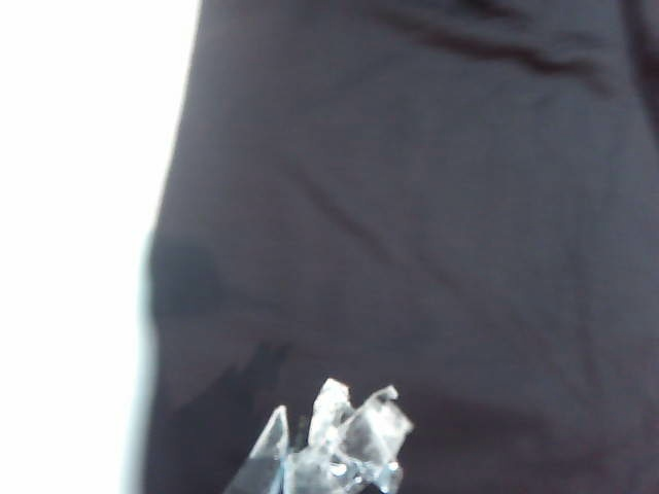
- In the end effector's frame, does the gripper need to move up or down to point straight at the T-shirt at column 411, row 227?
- The gripper should go down.
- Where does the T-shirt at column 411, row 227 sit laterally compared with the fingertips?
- Probably 44 mm right.
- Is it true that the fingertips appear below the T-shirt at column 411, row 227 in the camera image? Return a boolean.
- True.
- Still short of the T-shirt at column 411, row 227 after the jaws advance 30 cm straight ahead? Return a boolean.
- False
